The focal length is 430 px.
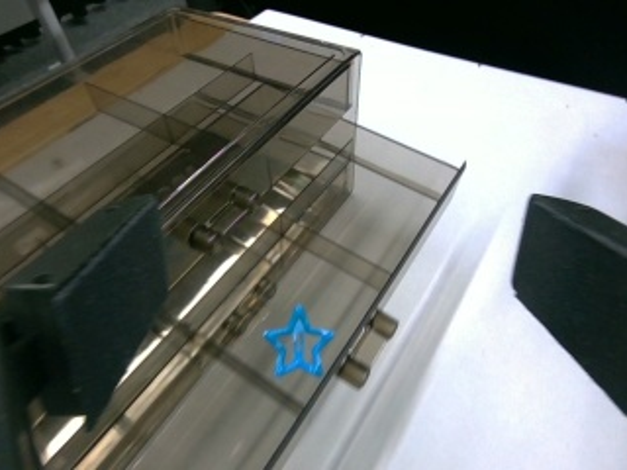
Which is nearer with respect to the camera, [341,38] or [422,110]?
[422,110]

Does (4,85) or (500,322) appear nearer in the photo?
(500,322)

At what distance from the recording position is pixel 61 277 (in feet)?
0.206

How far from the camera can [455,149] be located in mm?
331

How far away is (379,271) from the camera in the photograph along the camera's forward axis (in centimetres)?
26.0

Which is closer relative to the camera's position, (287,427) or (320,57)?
(287,427)

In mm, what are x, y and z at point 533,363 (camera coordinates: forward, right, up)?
(222, 115, -67)

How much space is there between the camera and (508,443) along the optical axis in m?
0.198

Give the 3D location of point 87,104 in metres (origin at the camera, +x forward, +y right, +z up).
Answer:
(0.240, -0.129, 0.074)

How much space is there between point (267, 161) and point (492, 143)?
0.718 feet

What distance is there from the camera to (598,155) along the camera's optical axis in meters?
0.318

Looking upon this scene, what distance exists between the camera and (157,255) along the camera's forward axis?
0.089 m

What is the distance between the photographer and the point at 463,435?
0.200 metres

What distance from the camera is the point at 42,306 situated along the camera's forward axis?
0.060 metres

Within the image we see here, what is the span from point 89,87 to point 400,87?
262 mm

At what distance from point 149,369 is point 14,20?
1.898 m

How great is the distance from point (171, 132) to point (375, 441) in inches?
7.17
